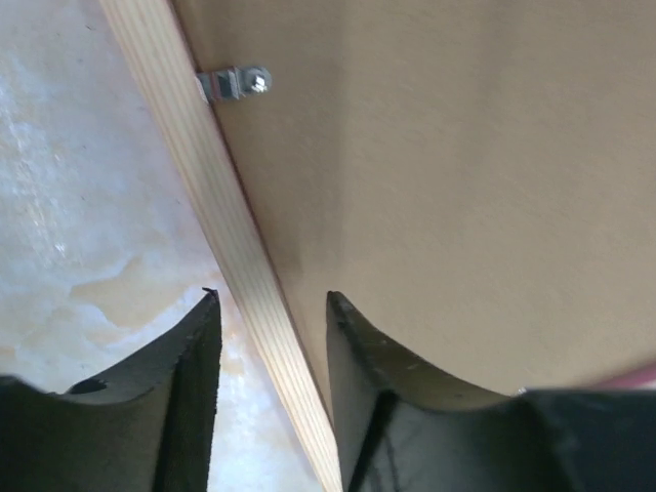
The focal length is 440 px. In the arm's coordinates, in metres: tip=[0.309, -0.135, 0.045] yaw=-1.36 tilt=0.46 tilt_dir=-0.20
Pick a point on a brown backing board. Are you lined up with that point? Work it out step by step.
Brown backing board: pixel (465, 146)
Where the gripper would land: (266, 277)
Offset right in the image: about 0.072 m
Offset up in the image: about 0.046 m
Image right, in the arm's axes = (cos(yaw), sin(yaw)) = (cos(-1.36), sin(-1.36)) = (0.209, -0.978)
Image up, in the arm's axes = (-sin(yaw), cos(yaw)) = (0.978, 0.209)
Move = offset right * image right + offset up * image up = 0.072 * (0.209, -0.978) + 0.046 * (0.978, 0.209) = (0.060, -0.061) m
Target = tip + move = (0.309, -0.135) + (0.060, -0.061) = (0.369, -0.196) m
Length of the move = sqrt(0.060^2 + (-0.061)^2) = 0.086 m
Lined up (within 0.02 m)? 0.086 >= 0.02, so no
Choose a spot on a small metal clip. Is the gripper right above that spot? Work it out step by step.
Small metal clip: pixel (234, 82)
Where the gripper would land: (266, 277)
Offset right in the image: about -0.010 m
Offset up in the image: about 0.069 m
Image right, in the arm's axes = (cos(yaw), sin(yaw)) = (cos(-1.36), sin(-1.36)) = (0.209, -0.978)
Image up, in the arm's axes = (-sin(yaw), cos(yaw)) = (0.978, 0.209)
Move = offset right * image right + offset up * image up = -0.010 * (0.209, -0.978) + 0.069 * (0.978, 0.209) = (0.065, 0.024) m
Target = tip + move = (0.309, -0.135) + (0.065, 0.024) = (0.374, -0.111) m
Length of the move = sqrt(0.065^2 + 0.024^2) = 0.069 m
Lined up (within 0.02 m)? 0.069 >= 0.02, so no
